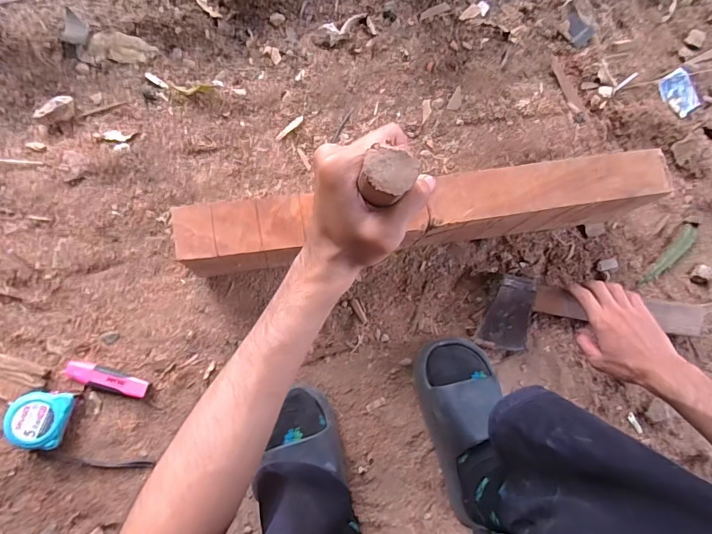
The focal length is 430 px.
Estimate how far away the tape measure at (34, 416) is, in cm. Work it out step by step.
Endpoints: (2, 421), (69, 420)
Actual size ~ 8.1 cm
Apparent size = sqrt((69 - 2)**2 + (421 - 420)**2) = 67 px
Distance = focal length * actual size / apparent size = 430 * 8.1 / 67 = 52.0 cm
